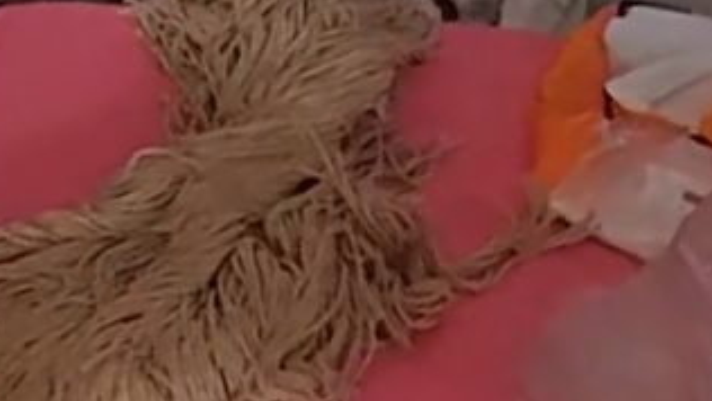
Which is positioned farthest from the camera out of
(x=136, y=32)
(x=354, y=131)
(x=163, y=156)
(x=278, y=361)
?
(x=136, y=32)

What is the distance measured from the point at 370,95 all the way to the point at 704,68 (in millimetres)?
156

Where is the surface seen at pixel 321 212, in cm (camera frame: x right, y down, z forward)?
(-1.5, 0.5, 52.2)

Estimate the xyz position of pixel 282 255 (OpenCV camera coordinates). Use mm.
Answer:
(-29, 22, 488)

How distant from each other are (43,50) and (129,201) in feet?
0.665

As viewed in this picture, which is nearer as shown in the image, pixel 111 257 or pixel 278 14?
pixel 111 257

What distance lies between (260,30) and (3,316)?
8.18 inches

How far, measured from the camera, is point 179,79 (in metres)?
0.652

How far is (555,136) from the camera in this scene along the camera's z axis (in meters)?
0.621

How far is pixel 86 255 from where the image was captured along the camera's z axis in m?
0.493

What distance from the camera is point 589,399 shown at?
44.6 centimetres

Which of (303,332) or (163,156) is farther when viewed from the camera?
(163,156)

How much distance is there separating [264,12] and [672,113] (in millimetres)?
200

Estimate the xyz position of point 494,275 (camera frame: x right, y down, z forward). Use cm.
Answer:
(6.1, 3.4, 56.9)

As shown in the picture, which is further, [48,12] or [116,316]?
[48,12]

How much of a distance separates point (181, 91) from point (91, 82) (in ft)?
0.193

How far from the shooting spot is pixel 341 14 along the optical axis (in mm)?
639

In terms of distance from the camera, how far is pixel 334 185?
551 mm

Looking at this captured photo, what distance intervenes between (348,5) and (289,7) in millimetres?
46

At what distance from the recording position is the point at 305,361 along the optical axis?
0.464 m

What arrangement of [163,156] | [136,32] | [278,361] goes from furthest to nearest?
1. [136,32]
2. [163,156]
3. [278,361]

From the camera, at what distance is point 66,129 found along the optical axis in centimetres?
65.4

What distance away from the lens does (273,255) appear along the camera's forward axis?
487mm
